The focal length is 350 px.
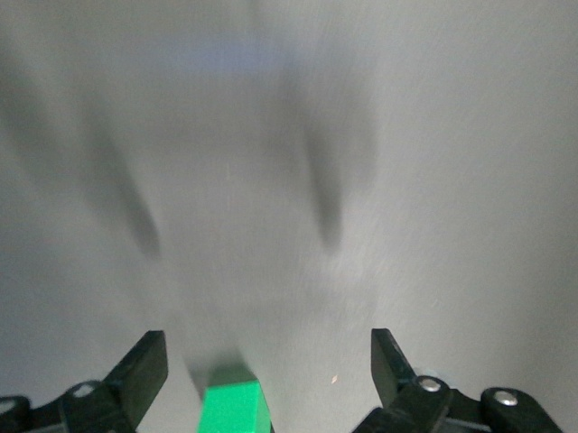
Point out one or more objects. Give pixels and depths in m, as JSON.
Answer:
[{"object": "green cube", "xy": [234, 408], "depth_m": 0.197}]

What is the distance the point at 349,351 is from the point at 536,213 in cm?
12.5

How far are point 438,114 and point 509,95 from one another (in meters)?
0.03

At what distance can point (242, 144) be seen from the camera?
0.15 meters

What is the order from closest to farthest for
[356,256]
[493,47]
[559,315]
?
[493,47], [356,256], [559,315]

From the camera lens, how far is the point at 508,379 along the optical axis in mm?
225

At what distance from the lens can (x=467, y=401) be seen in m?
0.10

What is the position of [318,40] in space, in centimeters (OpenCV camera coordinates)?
(1.0, -7.1, 13.7)

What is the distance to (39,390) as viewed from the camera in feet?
0.71

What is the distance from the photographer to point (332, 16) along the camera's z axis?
0.13 meters

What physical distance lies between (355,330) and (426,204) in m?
0.08

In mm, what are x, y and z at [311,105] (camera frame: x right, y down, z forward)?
(8, -48, 148)

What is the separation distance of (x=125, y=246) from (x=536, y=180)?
20.3cm

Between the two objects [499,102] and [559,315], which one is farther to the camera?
[559,315]

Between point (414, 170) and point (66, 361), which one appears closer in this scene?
point (414, 170)

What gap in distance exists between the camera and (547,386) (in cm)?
22.9

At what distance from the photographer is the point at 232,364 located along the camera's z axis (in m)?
0.21

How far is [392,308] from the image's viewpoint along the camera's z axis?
0.20 meters
